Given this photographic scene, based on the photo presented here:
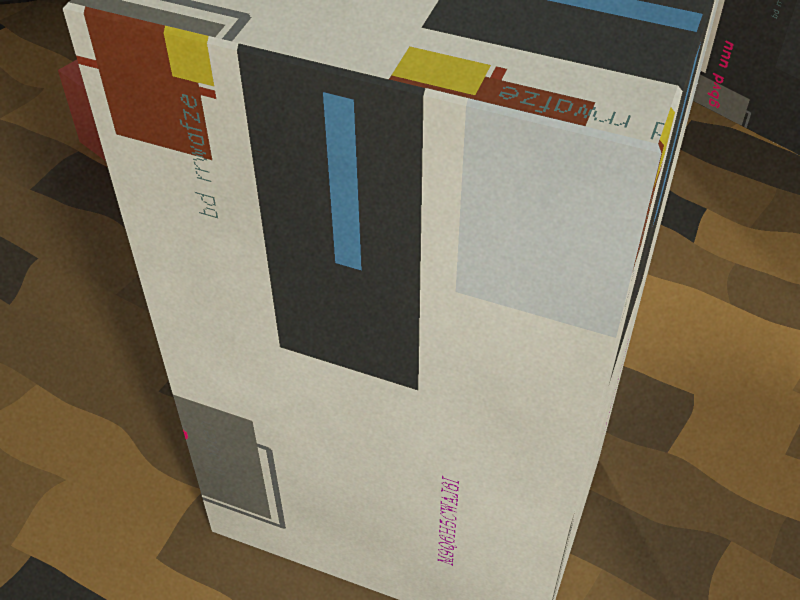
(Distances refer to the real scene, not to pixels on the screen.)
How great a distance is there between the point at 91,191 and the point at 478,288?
0.25 m

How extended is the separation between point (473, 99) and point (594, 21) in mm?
27

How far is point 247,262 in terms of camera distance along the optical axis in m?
0.20

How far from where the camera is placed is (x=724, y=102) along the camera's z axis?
410 mm

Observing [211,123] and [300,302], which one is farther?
[300,302]

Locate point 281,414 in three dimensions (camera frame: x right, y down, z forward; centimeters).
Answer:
(-2.6, 2.5, 23.5)

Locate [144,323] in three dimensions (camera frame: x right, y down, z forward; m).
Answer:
(-0.084, 0.008, 0.348)

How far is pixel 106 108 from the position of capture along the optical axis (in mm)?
181

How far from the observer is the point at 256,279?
20.1 centimetres

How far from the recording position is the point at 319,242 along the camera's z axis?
0.610 ft

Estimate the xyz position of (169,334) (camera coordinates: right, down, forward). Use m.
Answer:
(-0.050, 0.007, 0.228)

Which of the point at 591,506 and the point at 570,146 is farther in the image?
the point at 591,506

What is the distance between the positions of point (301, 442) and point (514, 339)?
0.07 metres

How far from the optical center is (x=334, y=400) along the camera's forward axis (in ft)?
0.73

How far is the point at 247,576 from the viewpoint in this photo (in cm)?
28.9

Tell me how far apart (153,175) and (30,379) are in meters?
0.17

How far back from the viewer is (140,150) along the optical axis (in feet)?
0.61

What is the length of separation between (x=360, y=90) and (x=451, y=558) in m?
0.14

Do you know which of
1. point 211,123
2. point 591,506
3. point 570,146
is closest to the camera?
point 570,146

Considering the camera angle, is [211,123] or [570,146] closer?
[570,146]

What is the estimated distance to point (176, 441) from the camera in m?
0.32

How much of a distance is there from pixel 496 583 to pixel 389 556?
1.12 inches

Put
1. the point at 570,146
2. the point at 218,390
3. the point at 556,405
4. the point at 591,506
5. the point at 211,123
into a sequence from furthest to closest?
the point at 591,506 → the point at 218,390 → the point at 556,405 → the point at 211,123 → the point at 570,146
